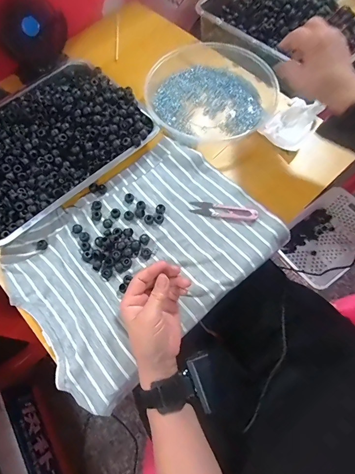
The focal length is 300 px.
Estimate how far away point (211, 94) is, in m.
0.537
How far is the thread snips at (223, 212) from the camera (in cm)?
48.0
